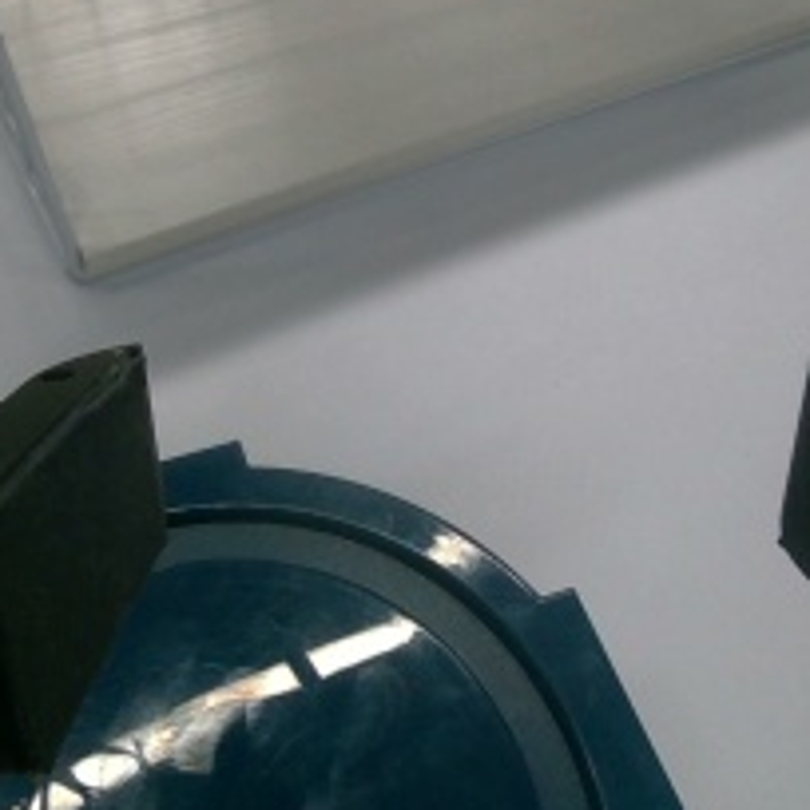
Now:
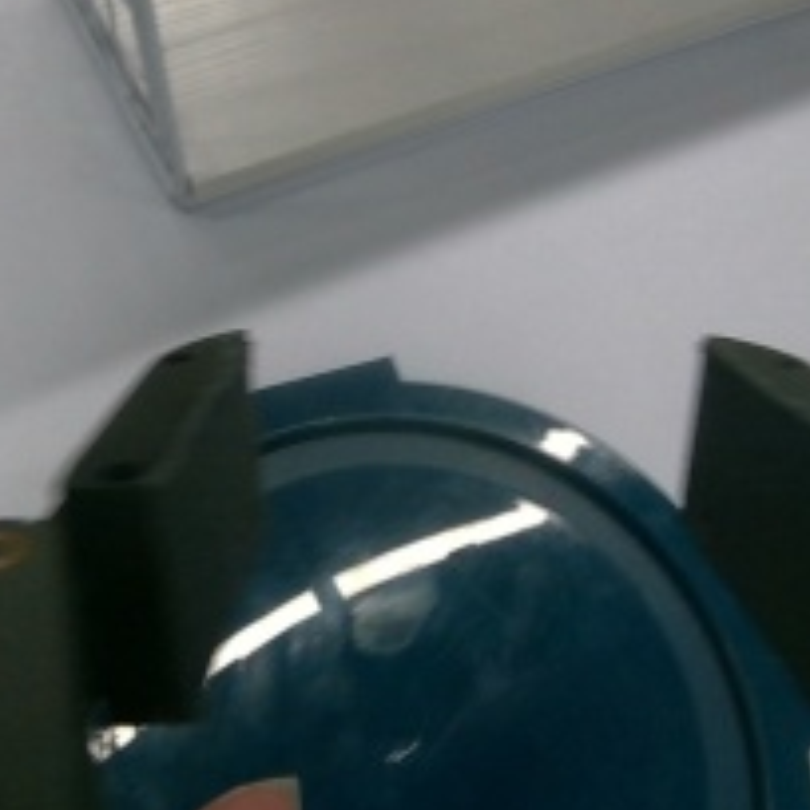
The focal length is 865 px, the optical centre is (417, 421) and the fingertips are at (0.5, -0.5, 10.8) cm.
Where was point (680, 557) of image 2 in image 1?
[540, 655]
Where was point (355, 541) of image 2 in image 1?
[180, 645]
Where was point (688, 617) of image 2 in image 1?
[545, 722]
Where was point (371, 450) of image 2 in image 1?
[210, 543]
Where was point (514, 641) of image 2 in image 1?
[346, 753]
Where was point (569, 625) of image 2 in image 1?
[409, 734]
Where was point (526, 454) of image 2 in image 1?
[378, 545]
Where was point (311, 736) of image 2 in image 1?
out of view
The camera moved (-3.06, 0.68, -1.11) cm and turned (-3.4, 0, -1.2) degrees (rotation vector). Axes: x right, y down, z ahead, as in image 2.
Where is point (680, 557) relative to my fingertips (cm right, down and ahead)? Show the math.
Match in image 1: (540, 655)
Lens distortion: small
Without the rotation = (540, 655) rotated by (3.4, 0, 1.2) degrees = (534, 603)
Shift in x = 534 − 680 = -146 px
Pixels from centre = 534 − 417 = 117 px
Depth = (focal length × move right − pixels from centre × move ahead) ÷ shift = (865 × (-3.06) − 117 × (-1.11)) ÷ (-146) = (-2646.9 − (-129.87)) ÷ (-146) = -2517.03 ÷ (-146) = 17.2 cm
Right of the camera = (x − centre x) × depth ÷ focal length = (680 − 417) × 17.2 ÷ 865 = 5.2 cm
Down from the camera = (y − centre y) × depth ÷ focal length = (557 − 421) × 17.2 ÷ 865 = 2.7 cm
Offset = (right, down, depth) − fingertips = (5.2, 2.7, 17.2) − (0.5, -0.5, 10.8) = (4.7, 3.2, 6.4) cm
If I closed now, would that point be between the fingertips? no
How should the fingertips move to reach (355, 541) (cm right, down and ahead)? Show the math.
Match in image 1: (180, 645)
Lens distortion: small
Without the rotation = (180, 645) rotated by (3.4, 0, 1.2) degrees = (179, 586)
Shift in x = 179 − 355 = -176 px
Pixels from centre = 179 − 417 = -238 px
Depth = (focal length × move right − pixels from centre × move ahead) ÷ shift = (865 × (-3.06) − (-238) × (-1.11)) ÷ (-176) = (-2646.9 − 264.18) ÷ (-176) = -2911.08 ÷ (-176) = 16.5 cm
Right of the camera = (x − centre x) × depth ÷ focal length = (355 − 417) × 16.5 ÷ 865 = -1.2 cm
Down from the camera = (y − centre y) × depth ÷ focal length = (541 − 421) × 16.5 ÷ 865 = 2.3 cm
Offset = (right, down, depth) − fingertips = (-1.2, 2.3, 16.5) − (0.5, -0.5, 10.8) = (-1.7, 2.8, 5.7) cm
If I closed now, would that point be between the fingertips? no
